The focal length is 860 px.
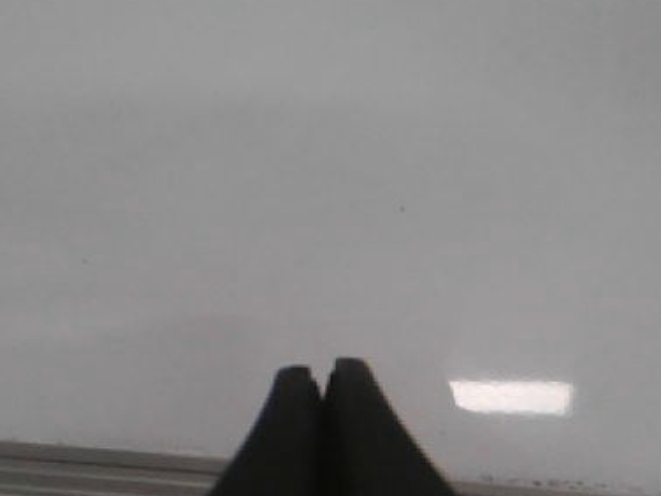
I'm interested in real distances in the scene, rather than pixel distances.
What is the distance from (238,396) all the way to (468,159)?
64mm

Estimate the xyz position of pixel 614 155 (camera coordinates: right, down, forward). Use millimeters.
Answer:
(55, -18, 167)

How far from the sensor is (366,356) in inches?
6.48

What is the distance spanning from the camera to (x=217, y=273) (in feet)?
0.560

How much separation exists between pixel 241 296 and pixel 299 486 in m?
0.088

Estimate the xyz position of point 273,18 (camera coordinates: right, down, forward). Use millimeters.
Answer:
(-12, -46, 171)

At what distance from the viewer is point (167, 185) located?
0.563ft

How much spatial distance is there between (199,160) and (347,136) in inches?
1.18

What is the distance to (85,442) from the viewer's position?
0.542ft

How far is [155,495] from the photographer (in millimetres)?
155

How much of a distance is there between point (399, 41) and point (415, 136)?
0.064 ft

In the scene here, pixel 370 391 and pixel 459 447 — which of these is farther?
pixel 459 447

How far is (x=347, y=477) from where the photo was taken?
87 millimetres

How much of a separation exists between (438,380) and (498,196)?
0.037 m

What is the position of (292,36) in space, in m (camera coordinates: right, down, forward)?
(-0.008, -0.043, 0.171)

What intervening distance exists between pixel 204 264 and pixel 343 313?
1.15 inches

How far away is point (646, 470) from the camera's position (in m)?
0.156

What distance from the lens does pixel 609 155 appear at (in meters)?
0.167

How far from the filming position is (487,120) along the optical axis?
6.67 inches

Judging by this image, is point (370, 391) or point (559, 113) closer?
point (370, 391)
